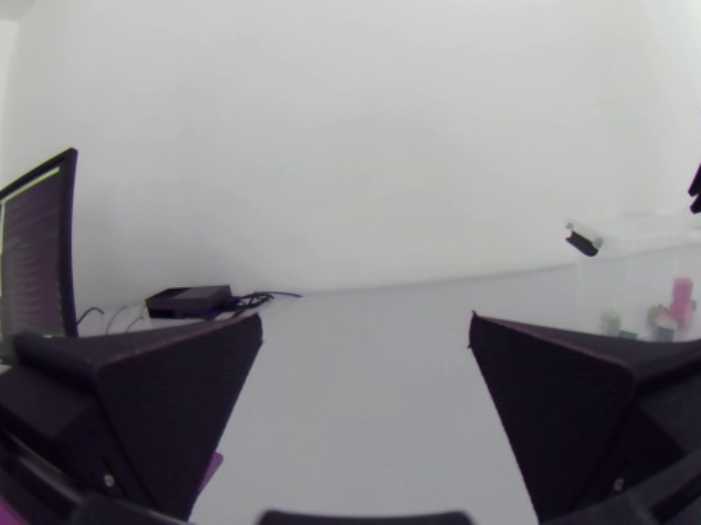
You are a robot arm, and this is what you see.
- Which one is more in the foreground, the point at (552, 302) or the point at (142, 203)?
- the point at (552, 302)
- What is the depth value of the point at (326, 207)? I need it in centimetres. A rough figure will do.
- roughly 79 cm
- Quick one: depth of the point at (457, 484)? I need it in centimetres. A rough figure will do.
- roughly 23 cm
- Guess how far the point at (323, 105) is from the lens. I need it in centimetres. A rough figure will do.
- roughly 73 cm
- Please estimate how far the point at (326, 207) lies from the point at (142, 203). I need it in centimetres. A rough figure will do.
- roughly 62 cm
